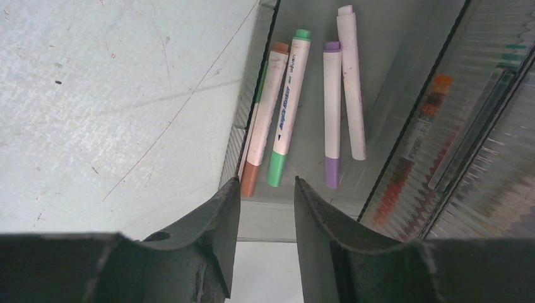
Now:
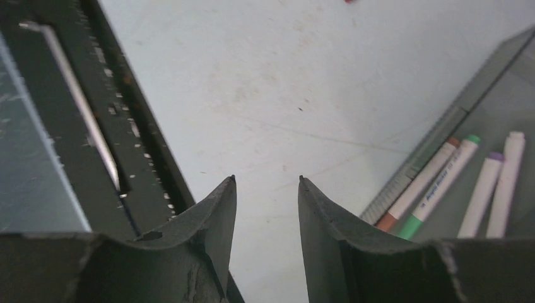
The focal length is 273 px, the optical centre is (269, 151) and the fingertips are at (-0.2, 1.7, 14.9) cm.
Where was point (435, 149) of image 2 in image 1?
[259, 67]
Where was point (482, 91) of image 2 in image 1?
out of view
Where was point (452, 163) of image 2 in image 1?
[290, 75]
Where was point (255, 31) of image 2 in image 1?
out of view
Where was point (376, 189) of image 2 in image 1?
[224, 138]
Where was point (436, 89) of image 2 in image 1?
out of view
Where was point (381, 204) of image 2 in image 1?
[234, 157]
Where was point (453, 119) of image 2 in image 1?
[262, 23]
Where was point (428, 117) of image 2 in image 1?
[242, 23]
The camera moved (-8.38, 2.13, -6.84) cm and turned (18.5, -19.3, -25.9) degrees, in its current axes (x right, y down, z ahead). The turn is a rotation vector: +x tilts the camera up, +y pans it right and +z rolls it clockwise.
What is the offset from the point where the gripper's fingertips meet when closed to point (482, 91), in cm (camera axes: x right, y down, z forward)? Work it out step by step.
Match in image 1: out of view, so can't triangulate
Depth: about 21.6 cm
Right of the camera: about 17.1 cm
Down from the camera: about -4.8 cm
From the fingertips = (right, down, depth) - fingertips = (17.1, -4.8, 21.6) - (-0.2, 1.7, 14.9) = (17.3, -6.5, 6.7) cm
Between the fingers? no
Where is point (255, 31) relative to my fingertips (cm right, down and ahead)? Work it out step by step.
Match in image 1: out of view, so can't triangulate
Depth: about 29.1 cm
Right of the camera: about -1.6 cm
Down from the camera: about -12.9 cm
From the fingertips = (right, down, depth) - fingertips = (-1.6, -12.9, 29.1) - (-0.2, 1.7, 14.9) = (-1.4, -14.6, 14.2) cm
Between the fingers? no
